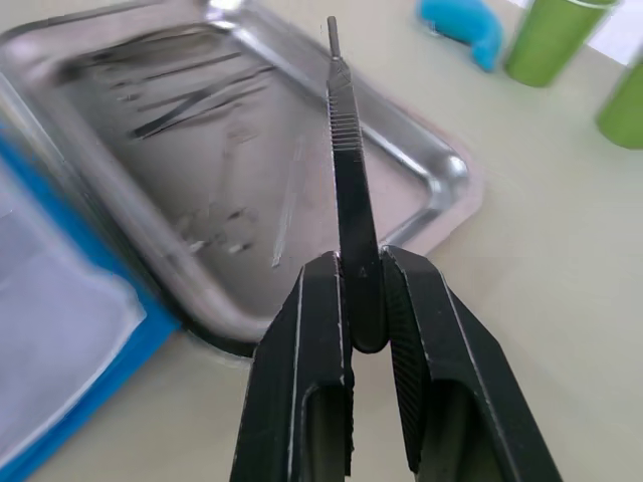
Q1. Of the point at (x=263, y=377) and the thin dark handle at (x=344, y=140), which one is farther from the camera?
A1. thin dark handle at (x=344, y=140)

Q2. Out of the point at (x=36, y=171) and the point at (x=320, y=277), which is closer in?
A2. point at (x=320, y=277)

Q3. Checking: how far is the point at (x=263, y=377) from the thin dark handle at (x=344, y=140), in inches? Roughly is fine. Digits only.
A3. 3

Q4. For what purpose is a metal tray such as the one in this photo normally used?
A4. Such a tray is normally used to hold and organise instruments, such as medical or surgical tools.

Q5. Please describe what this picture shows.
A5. A black two-fingered gripper holds a slender scalpel-like handle above a pale surface, with a metal tray of instruments, a blue-edged item and green cup-like objects blurred in the background.

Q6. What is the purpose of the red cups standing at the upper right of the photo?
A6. The cup-like objects at the upper right are green rather than red, and their purpose cannot be determined from the photo.

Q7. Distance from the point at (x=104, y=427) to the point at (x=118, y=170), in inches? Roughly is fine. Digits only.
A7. 6

